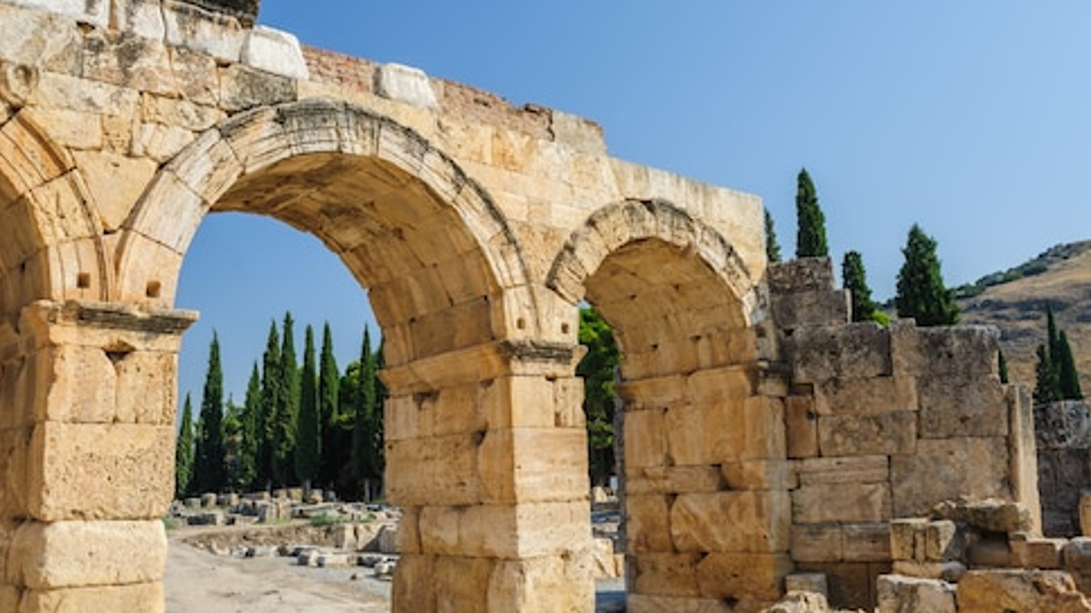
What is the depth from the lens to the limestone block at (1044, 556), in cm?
800.8
